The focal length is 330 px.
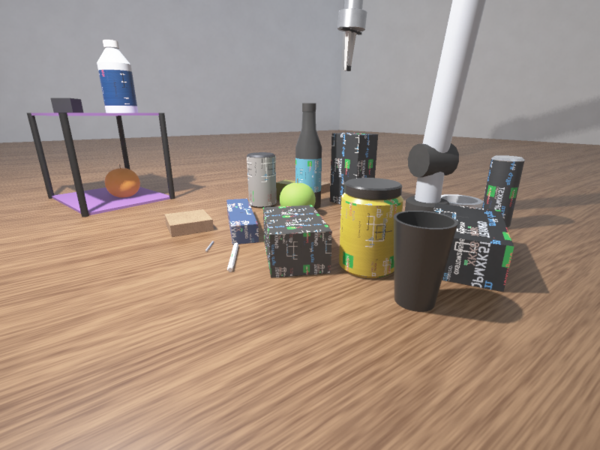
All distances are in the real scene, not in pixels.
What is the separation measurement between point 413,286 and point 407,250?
0.143 feet

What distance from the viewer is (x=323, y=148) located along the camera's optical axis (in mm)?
2086

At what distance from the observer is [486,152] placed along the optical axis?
1.85 m

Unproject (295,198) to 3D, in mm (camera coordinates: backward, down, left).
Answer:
(-664, -54, 10)

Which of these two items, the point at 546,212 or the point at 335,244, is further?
the point at 546,212

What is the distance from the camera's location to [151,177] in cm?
113.5

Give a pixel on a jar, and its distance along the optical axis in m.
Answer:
(369,226), 0.412 m

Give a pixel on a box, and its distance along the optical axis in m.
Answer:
[67,105], 0.766 m

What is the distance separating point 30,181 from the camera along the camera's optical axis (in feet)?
3.48

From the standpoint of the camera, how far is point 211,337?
1.064 ft

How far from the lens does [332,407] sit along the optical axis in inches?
9.74

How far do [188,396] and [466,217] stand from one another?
43.8 cm

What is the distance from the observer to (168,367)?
0.29m

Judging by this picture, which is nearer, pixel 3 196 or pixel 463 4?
pixel 463 4

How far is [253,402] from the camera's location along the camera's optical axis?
0.25 m

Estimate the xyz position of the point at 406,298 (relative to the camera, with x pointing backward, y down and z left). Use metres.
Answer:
(-0.366, 0.082, -0.120)

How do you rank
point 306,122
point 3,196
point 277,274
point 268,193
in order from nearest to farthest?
1. point 277,274
2. point 306,122
3. point 268,193
4. point 3,196

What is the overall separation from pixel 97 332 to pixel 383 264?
0.34 metres

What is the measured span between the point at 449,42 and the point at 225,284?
55.1cm

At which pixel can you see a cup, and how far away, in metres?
(421, 256), 0.339 metres
